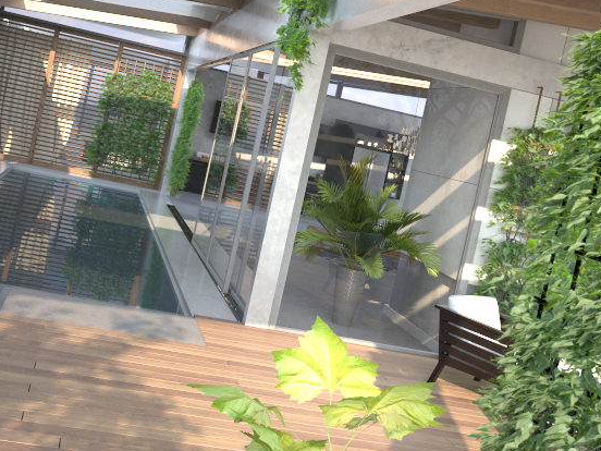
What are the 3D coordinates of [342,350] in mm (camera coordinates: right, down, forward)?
(58, 170, 1329)

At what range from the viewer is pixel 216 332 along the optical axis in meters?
8.22

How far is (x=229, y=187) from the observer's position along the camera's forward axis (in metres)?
11.5

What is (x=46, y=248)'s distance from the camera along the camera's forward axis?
36.4 feet

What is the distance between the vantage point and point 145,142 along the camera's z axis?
21537mm

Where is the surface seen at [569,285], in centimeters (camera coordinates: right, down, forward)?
(98, 22, 348)

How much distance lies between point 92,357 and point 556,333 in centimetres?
407

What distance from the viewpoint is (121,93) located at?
2127 cm

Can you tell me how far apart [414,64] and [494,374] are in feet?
9.65

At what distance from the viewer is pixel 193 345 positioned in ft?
24.9

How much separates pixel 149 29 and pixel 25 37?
2762mm

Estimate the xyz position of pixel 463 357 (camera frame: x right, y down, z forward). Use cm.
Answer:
(131, 106, 782)

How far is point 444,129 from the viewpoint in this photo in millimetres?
8995

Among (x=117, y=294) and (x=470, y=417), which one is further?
(x=117, y=294)

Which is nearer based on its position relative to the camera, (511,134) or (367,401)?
(367,401)

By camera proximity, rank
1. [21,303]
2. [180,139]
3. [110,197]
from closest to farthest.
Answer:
1. [21,303]
2. [110,197]
3. [180,139]

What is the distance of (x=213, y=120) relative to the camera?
23.3 metres

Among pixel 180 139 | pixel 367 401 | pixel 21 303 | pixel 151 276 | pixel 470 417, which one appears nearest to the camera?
pixel 367 401

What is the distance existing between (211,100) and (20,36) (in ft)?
15.6

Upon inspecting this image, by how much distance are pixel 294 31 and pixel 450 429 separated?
377 centimetres

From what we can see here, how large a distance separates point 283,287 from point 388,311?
3.42 feet

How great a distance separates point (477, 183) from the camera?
29.9 feet

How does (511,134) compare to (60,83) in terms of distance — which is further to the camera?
(60,83)
